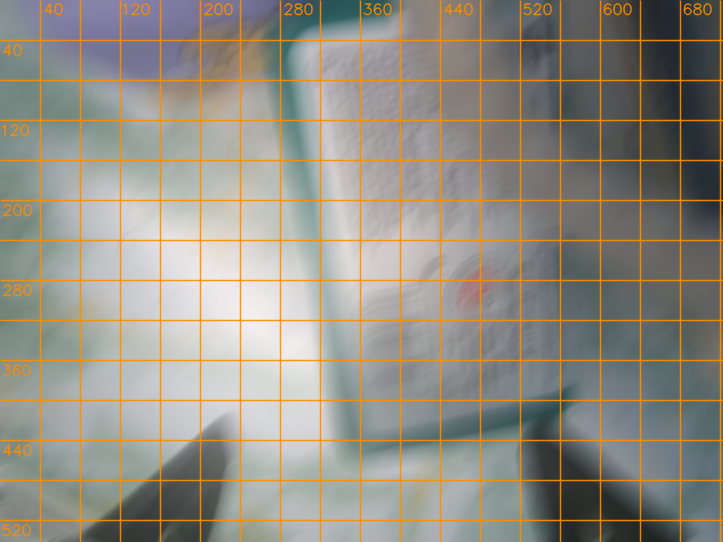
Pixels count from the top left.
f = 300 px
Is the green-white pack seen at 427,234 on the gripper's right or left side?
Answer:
Right, judging by the image.
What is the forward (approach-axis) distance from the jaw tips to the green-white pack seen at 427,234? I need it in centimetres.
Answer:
Something like 2.5 centimeters.
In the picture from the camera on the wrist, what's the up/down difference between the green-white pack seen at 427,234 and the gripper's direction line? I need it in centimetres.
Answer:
Just 5.4 centimeters up.
